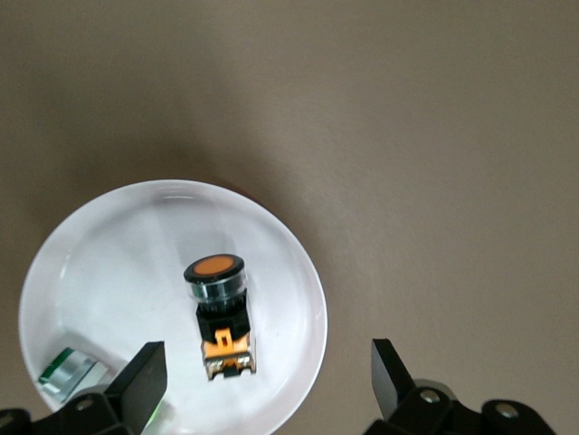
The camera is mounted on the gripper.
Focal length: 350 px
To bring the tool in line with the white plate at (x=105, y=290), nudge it left.
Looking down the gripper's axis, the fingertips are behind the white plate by 6.2 cm.
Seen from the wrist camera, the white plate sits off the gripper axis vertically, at 0.7 cm up.
